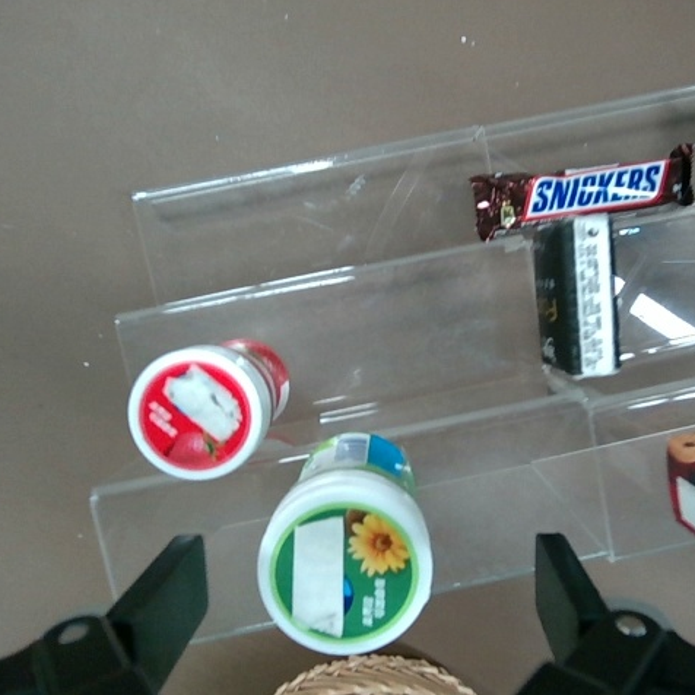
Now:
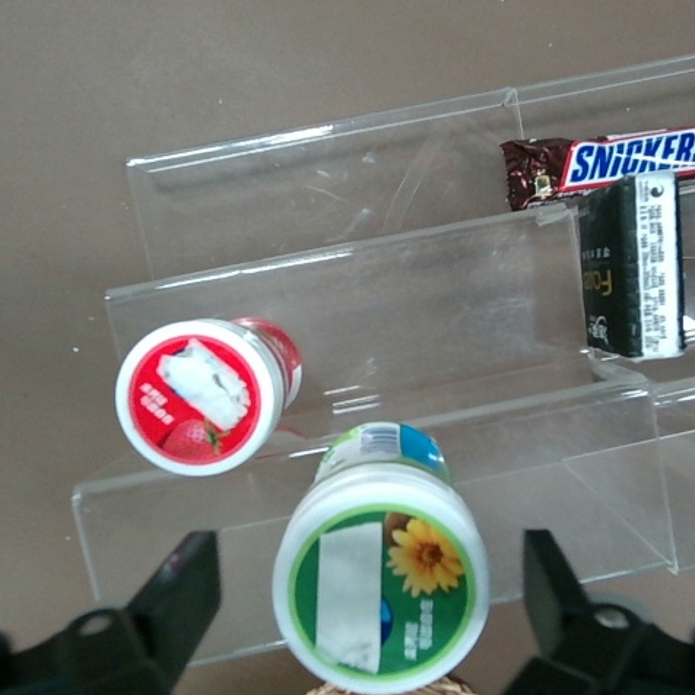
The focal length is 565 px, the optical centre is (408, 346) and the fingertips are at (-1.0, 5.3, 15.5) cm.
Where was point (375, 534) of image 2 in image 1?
[338, 526]
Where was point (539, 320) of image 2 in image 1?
[500, 339]
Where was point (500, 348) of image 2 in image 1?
[465, 364]
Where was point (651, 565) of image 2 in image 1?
[593, 555]
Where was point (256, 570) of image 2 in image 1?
[249, 559]
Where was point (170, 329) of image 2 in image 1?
[174, 356]
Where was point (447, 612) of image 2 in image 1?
[396, 588]
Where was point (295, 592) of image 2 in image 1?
[275, 573]
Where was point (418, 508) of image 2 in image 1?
[372, 506]
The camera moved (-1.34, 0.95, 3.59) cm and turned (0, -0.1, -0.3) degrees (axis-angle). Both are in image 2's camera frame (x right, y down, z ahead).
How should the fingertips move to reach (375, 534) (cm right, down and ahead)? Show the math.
Same point in image 1: (338, 526)
Lens distortion: small
Corrected for the turn = (338, 526) rotated by (0, 0.1, 0.3) degrees = (338, 526)
Parallax in x = 338 - 375 = -37 px
Pixels from centre = 338 - 408 = -70 px
Depth = (focal length * move right - pixels from centre * move ahead) / parallax = (565 * (-1.34) - (-70) * 3.59) / (-37) = (-757.1 - (-251.3)) / (-37) = -505.8 / (-37) = 13.7 cm
Right of the camera = (x - centre x) * depth / focal length = (375 - 408) * 13.7 / 565 = -0.8 cm
Down from the camera = (y - centre y) * depth / focal length = (534 - 346) * 13.7 / 565 = 4.6 cm
From the fingertips = (right, down, depth) - fingertips = (-0.8, 4.6, 13.7) - (-1.0, 5.3, 15.5) = (0.2, -0.7, -1.8) cm
Is that point where the fingertips would close? yes
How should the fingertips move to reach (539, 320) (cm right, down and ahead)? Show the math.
Same point in image 1: (500, 339)
Lens distortion: small
Corrected for the turn = (500, 339) rotated by (0, 0.1, 0.3) degrees = (501, 339)
Parallax in x = 501 - 539 = -38 px
Pixels from centre = 501 - 408 = 93 px
Depth = (focal length * move right - pixels from centre * move ahead) / parallax = (565 * (-1.34) - 93 * 3.59) / (-38) = (-757.1 - 333.87) / (-38) = -1090.97 / (-38) = 28.7 cm
Right of the camera = (x - centre x) * depth / focal length = (539 - 408) * 28.7 / 565 = 6.7 cm
Down from the camera = (y - centre y) * depth / focal length = (320 - 346) * 28.7 / 565 = -1.3 cm
From the fingertips = (right, down, depth) - fingertips = (6.7, -1.3, 28.7) - (-1.0, 5.3, 15.5) = (7.7, -6.6, 13.2) cm
Is that point where the fingertips would close? no
